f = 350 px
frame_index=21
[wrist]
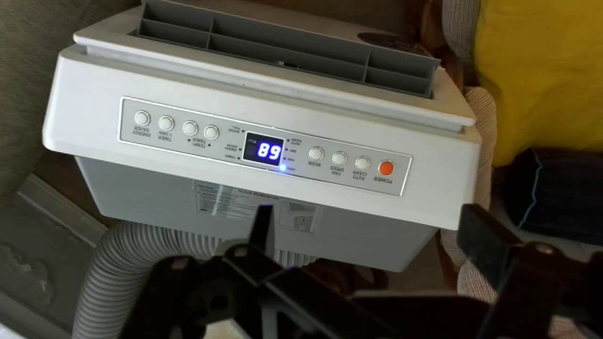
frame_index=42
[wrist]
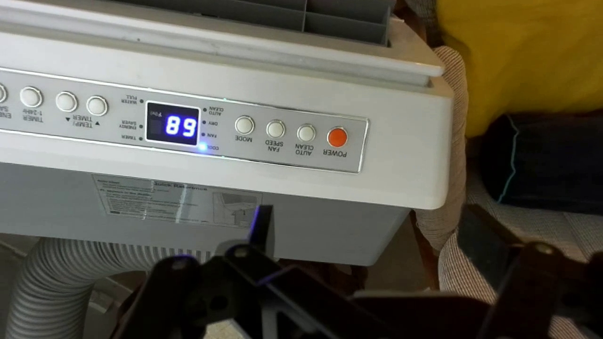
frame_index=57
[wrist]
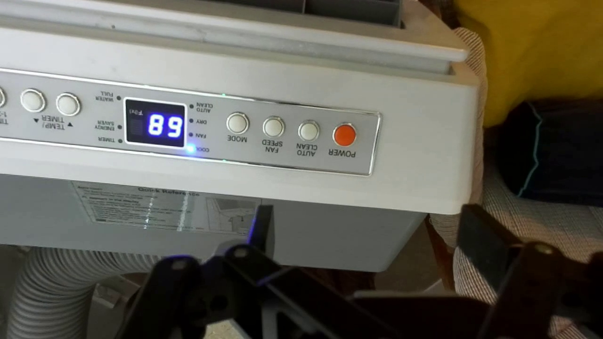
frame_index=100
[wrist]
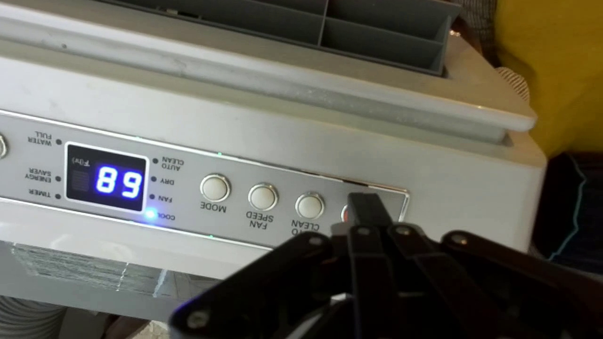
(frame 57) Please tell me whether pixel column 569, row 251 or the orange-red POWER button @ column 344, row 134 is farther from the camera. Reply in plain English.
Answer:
pixel column 569, row 251
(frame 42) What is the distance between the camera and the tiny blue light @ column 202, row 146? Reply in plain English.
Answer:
I'd estimate 28.4 centimeters.
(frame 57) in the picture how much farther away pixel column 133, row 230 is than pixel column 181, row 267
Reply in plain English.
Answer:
Close to 22.1 centimeters.
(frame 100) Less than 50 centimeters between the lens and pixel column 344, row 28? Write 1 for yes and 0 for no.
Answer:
1
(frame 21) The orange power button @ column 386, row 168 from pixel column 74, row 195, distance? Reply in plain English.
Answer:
Roughly 144.3 centimeters in a straight line.
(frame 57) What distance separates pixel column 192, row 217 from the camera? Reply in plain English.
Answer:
It's roughly 31.0 centimeters from the lens.
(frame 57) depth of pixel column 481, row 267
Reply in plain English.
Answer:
Roughly 14.1 centimeters.
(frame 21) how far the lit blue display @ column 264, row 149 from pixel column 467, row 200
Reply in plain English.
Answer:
Roughly 23.1 centimeters in a straight line.
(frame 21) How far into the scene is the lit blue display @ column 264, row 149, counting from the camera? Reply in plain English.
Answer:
About 37.2 centimeters.
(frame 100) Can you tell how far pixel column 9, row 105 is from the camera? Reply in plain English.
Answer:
Close to 17.1 centimeters.
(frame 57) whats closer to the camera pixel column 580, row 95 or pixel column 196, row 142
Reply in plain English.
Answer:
It looks like pixel column 196, row 142 is nearer.
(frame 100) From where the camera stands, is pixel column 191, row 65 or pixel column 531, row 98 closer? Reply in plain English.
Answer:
Pixel column 191, row 65 is closer to the camera.
